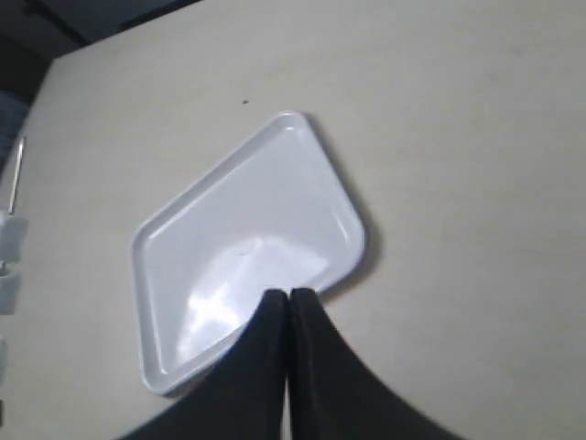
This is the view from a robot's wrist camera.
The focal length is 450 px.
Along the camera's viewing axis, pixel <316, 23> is 519mm out.
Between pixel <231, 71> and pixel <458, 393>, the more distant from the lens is pixel <231, 71>.
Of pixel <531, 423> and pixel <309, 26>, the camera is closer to pixel <531, 423>.
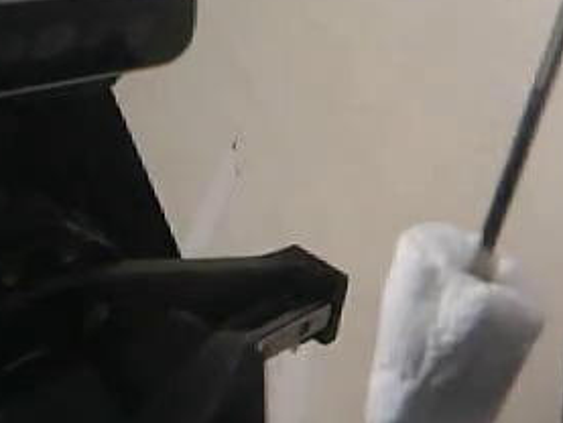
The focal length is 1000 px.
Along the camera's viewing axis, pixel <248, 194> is 471mm out.
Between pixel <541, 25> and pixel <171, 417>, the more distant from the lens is pixel <541, 25>.
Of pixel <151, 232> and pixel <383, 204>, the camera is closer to pixel <383, 204>.
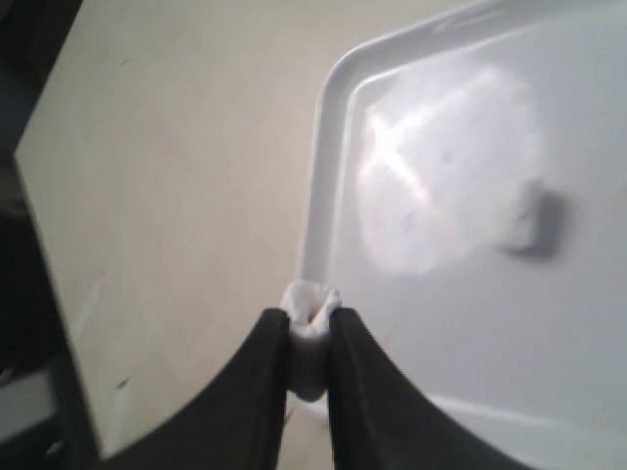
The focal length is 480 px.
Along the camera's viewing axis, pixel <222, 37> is 404mm out.
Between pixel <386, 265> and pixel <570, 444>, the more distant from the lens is pixel <386, 265>.
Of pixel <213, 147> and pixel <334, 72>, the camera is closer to pixel <334, 72>.
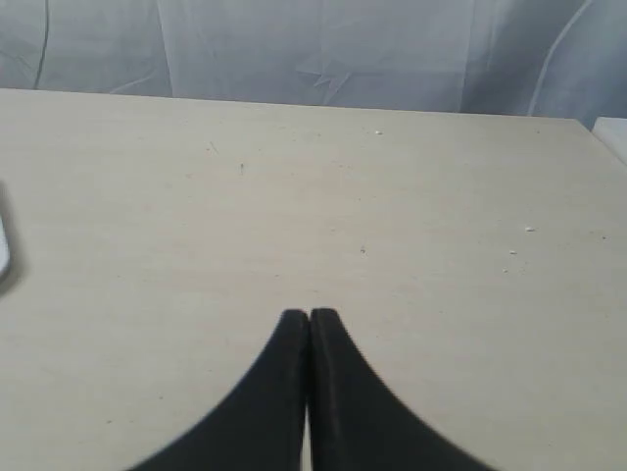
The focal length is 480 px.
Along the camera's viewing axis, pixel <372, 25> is 741mm out.
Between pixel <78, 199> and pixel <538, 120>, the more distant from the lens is pixel <538, 120>.
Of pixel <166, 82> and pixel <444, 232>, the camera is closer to pixel <444, 232>.
